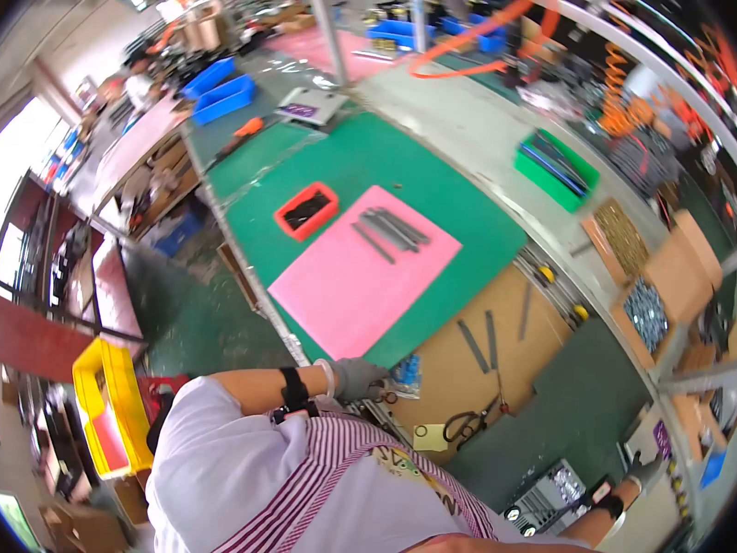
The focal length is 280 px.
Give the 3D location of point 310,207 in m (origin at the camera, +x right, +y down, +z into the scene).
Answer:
(-0.152, -0.182, 0.721)

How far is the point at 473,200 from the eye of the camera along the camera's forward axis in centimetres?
69.1

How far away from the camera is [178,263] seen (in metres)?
1.70

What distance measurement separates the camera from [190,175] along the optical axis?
4.858 feet

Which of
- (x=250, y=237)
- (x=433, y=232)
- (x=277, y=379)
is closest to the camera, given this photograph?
(x=277, y=379)

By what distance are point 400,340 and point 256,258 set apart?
1.515 ft

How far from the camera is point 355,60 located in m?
1.04

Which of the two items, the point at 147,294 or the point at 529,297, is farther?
the point at 147,294

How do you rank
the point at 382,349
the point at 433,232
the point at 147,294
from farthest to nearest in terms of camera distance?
1. the point at 147,294
2. the point at 433,232
3. the point at 382,349

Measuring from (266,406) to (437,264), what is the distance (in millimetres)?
469

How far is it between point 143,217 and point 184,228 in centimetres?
37.2

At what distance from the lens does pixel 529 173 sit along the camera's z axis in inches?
26.15

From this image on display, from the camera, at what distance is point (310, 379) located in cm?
37.6

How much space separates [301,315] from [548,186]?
0.73m

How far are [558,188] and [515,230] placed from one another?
0.19 m

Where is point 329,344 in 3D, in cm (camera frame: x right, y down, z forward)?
(-8.4, 14.7, 59.1)

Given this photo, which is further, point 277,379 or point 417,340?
point 417,340

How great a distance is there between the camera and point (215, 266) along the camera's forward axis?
1.64 meters

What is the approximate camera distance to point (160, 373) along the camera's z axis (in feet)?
4.63

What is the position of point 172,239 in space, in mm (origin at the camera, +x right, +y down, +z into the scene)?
(-1422, -263, 1686)

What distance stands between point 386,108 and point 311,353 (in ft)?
2.65

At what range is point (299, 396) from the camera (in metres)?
0.39

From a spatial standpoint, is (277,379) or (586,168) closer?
(277,379)
